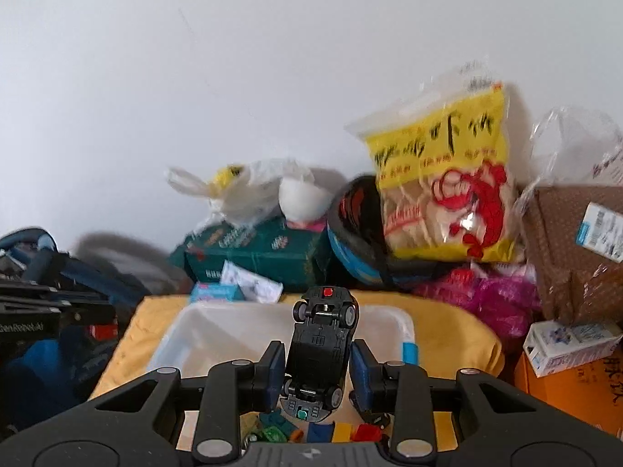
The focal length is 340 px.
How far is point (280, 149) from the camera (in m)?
0.643
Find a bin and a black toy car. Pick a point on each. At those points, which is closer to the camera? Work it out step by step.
Bin: at (212, 324), depth ≈ 41.1 cm
Black toy car: at (321, 351), depth ≈ 12.9 cm
Depths: 12.9 < 41.1
Answer: black toy car
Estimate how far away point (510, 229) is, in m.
0.399
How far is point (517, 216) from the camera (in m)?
0.383
